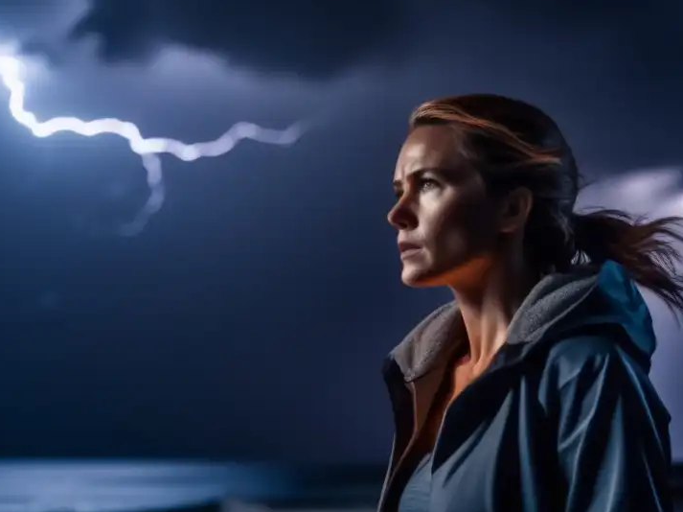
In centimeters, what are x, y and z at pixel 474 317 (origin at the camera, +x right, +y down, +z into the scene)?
(28, 13, 179)

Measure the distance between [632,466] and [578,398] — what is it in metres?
0.14

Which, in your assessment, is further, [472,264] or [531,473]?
[472,264]

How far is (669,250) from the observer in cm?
173

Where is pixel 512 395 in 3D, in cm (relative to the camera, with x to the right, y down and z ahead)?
(29, 24, 145)

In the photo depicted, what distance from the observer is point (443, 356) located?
1.94 m

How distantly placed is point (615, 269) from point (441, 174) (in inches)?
14.9

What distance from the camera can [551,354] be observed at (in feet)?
4.71

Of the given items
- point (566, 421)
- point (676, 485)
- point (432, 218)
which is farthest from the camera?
point (676, 485)

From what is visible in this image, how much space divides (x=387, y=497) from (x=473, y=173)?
0.68m

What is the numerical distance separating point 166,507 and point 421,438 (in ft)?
92.3

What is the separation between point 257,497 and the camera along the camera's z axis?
118 feet

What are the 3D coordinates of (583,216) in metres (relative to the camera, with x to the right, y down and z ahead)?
(0.51, -0.08, 1.77)

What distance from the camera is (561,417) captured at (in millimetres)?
1370

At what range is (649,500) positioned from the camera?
125 cm

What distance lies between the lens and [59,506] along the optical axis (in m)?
27.7

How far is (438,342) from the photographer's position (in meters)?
1.94

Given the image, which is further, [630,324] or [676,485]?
[676,485]

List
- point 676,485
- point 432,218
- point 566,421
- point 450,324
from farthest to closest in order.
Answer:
1. point 676,485
2. point 450,324
3. point 432,218
4. point 566,421

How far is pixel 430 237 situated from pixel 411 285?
4.4 inches

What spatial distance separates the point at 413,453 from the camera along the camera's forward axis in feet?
5.80

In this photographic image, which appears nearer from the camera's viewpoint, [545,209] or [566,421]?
[566,421]

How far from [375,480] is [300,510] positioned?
24774mm
